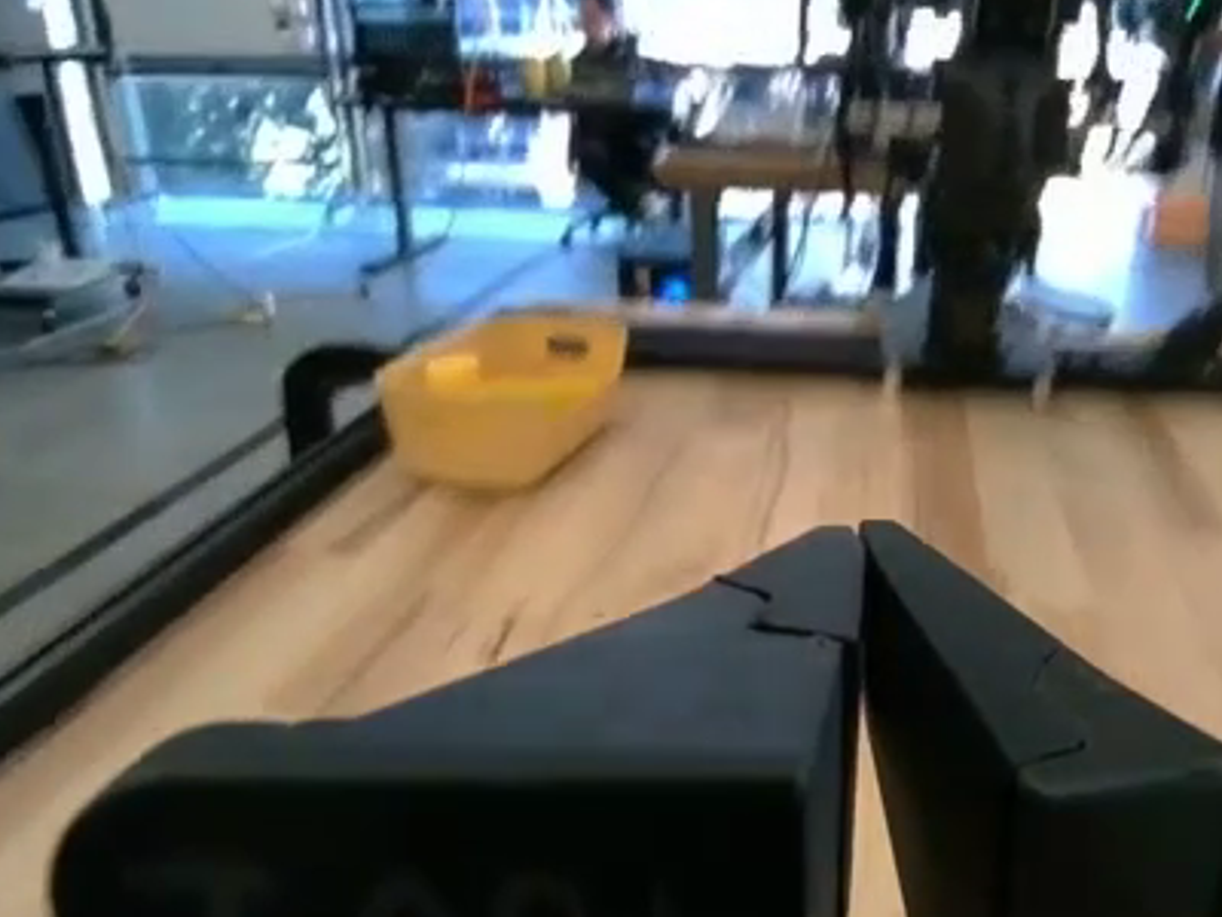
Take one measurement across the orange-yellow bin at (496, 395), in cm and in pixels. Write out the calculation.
Real size ≈ 13.7 cm
Opposite edges: (380, 401), (612, 401)
Size in the image = 612 - 380 = 232 px
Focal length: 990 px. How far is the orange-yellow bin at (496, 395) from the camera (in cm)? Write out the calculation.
Depth = focal length · real size / size in the image = 990 · 13.7 / 232 = 58.5 cm
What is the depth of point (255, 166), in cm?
468.1
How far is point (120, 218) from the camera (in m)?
4.601
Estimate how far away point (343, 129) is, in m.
4.614
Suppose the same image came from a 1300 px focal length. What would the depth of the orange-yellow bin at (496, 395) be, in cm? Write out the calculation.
Depth = focal length · real size / size in the image = 1300 · 13.7 / 232 = 76.8 cm
